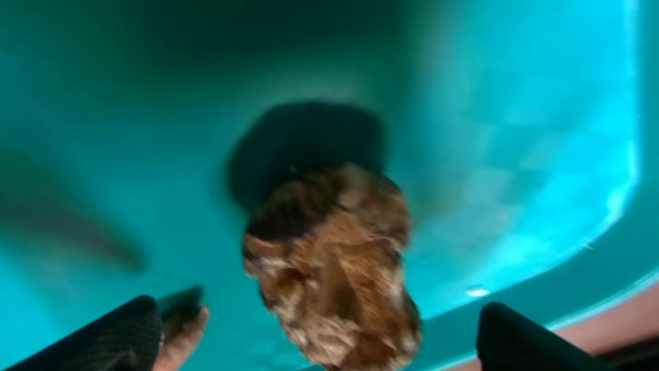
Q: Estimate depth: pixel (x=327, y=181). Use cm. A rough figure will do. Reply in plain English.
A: The depth of pixel (x=327, y=181) is 8cm.
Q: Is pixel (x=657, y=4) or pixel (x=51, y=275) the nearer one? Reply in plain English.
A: Of pixel (x=657, y=4) and pixel (x=51, y=275), the lower depth value goes to pixel (x=657, y=4).
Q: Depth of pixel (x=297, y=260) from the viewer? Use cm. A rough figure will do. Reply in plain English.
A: Judging by eye, pixel (x=297, y=260) is 8cm from the camera.
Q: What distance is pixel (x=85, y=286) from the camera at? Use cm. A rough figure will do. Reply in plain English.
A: The z-distance from the camera to pixel (x=85, y=286) is 10cm.
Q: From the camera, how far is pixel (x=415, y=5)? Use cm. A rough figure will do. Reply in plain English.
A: Seen from the camera, pixel (x=415, y=5) lies at a depth of 6cm.
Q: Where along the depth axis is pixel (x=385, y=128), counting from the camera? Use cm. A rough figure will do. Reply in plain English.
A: Pixel (x=385, y=128) sits 8cm from the camera.
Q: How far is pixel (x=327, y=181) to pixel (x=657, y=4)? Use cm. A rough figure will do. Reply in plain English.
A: The segment joining pixel (x=327, y=181) and pixel (x=657, y=4) has a length of 7cm.
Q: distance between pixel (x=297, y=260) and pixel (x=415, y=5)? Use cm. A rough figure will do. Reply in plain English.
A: The 3D distance between pixel (x=297, y=260) and pixel (x=415, y=5) comes to 5cm.
